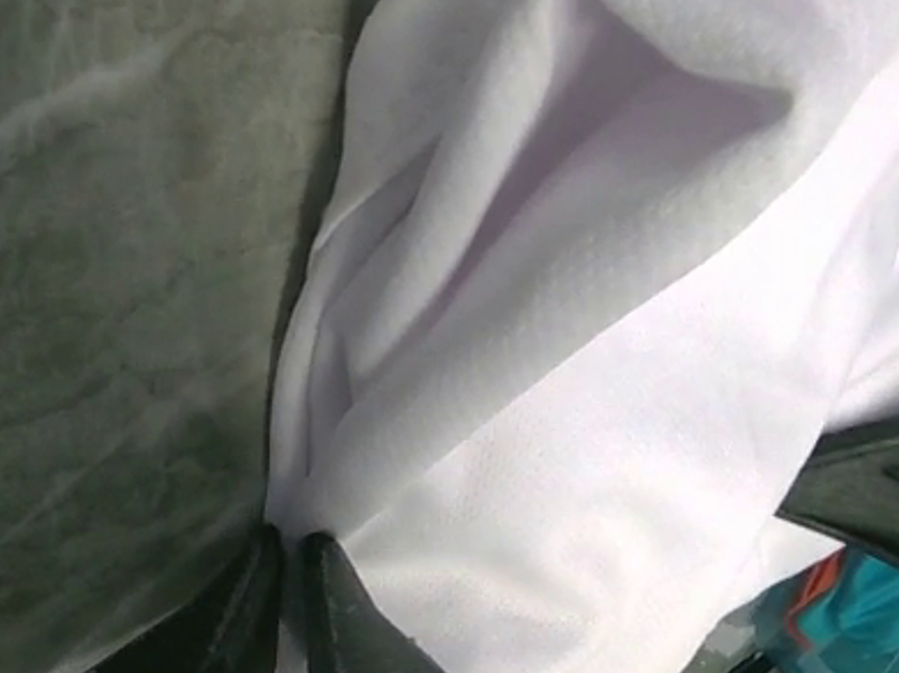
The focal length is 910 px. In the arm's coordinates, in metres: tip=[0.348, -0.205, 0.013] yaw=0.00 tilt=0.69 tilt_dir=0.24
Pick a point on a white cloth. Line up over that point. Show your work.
White cloth: at (699, 197)
Going straight down, the gripper lands at: (288, 553)
Offset right in the image: about 0.034 m
Offset up in the image: about 0.066 m
Image right, in the arm's axes = (cos(yaw), sin(yaw)) = (cos(0.00), sin(0.00)) = (1.000, 0.000)
Image up, in the arm's axes = (-sin(yaw), cos(yaw)) = (0.000, 1.000)
Move = offset right * image right + offset up * image up = 0.034 * (1.000, 0.000) + 0.066 * (0.000, 1.000) = (0.034, 0.066) m
Target = tip + move = (0.348, -0.205) + (0.034, 0.066) = (0.382, -0.139) m
Length of the move = sqrt(0.034^2 + 0.066^2) = 0.074 m
Lined up before moving (within 0.02 m)? 0.074 >= 0.02, so no
